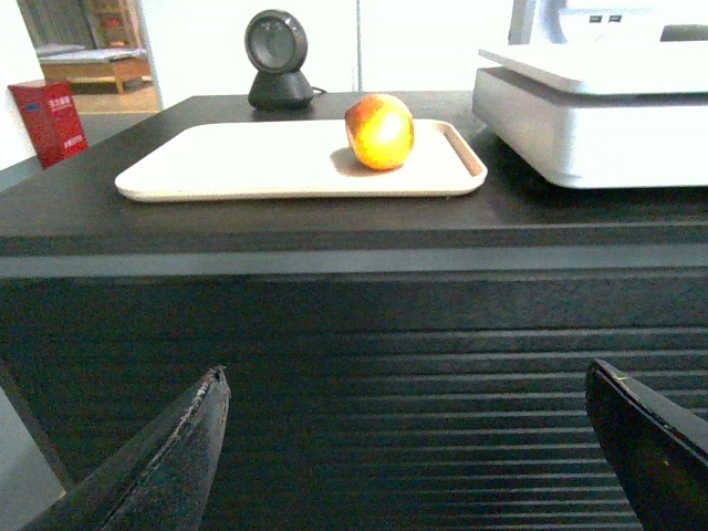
<question>From the camera's viewpoint, is the surface at [436, 174] closer in than the stand at [278, 60]? Return a boolean.</question>
<answer>True</answer>
<question>Tell me how far into the scene the surface at [251, 43] sits, measured from the camera.</question>
<answer>66 centimeters from the camera.</answer>
<question>Give an estimate of the distance between the surface at [251, 43] and the stand at [278, 60].</question>
<answer>About 4 centimeters, straight-line.</answer>
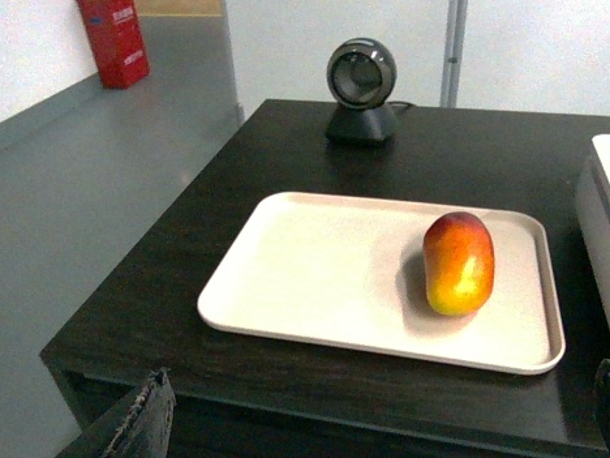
<question>From the camera's viewpoint, is the flat beige tray at [322, 275] closer in than the round black barcode scanner at [361, 93]? Return a boolean.</question>
<answer>True</answer>
<question>Tell me how far into the scene the dark red mango at [459, 264] sits, measured from the camera.</question>
<answer>42 centimeters from the camera.</answer>
<question>Give an estimate of the distance between the dark red mango at [459, 264] and the flat beige tray at [322, 275].</question>
<answer>About 13 centimeters, straight-line.</answer>
